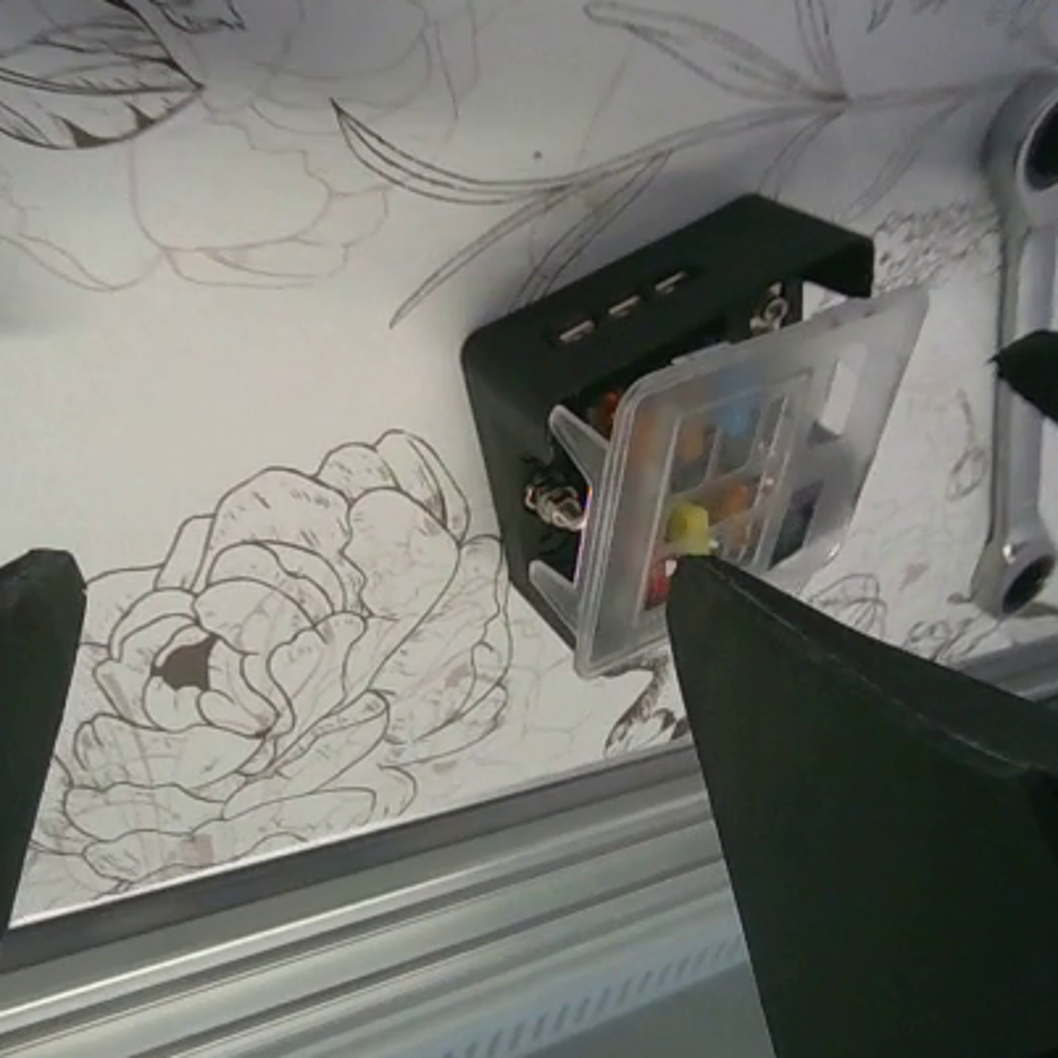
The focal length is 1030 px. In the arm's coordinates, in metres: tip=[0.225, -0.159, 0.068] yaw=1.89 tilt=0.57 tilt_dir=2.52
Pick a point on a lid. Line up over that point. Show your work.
Lid: at (764, 472)
Going straight down, the gripper lands at: (195, 381)
Offset right in the image ~ 0.117 m
Offset up in the image ~ -0.032 m
Image right, in the arm's axes = (cos(yaw), sin(yaw)) = (cos(1.89), sin(1.89)) = (-0.314, 0.949)
Image up, in the arm's axes = (-sin(yaw), cos(yaw)) = (-0.949, -0.314)
Move = offset right * image right + offset up * image up = 0.117 * (-0.314, 0.949) + (-0.032) * (-0.949, -0.314) = (-0.006, 0.121) m
Goal = tip + move = (0.225, -0.159) + (-0.006, 0.121) = (0.219, -0.038) m
Length of the move = sqrt((-0.006)**2 + 0.121**2) = 0.121 m
Already lined up (within 0.02 m)? 0.121 >= 0.02, so no
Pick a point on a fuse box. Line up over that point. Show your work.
Fuse box: at (698, 446)
Going straight down, the gripper lands at: (195, 381)
Offset right in the image ~ 0.093 m
Offset up in the image ~ -0.018 m
Image right, in the arm's axes = (cos(yaw), sin(yaw)) = (cos(1.89), sin(1.89)) = (-0.314, 0.949)
Image up, in the arm's axes = (-sin(yaw), cos(yaw)) = (-0.949, -0.314)
Move = offset right * image right + offset up * image up = 0.093 * (-0.314, 0.949) + (-0.018) * (-0.949, -0.314) = (-0.012, 0.094) m
Goal = tip + move = (0.225, -0.159) + (-0.012, 0.094) = (0.213, -0.065) m
Length of the move = sqrt((-0.012)**2 + 0.094**2) = 0.095 m
Already lined up (within 0.02 m)? 0.095 >= 0.02, so no
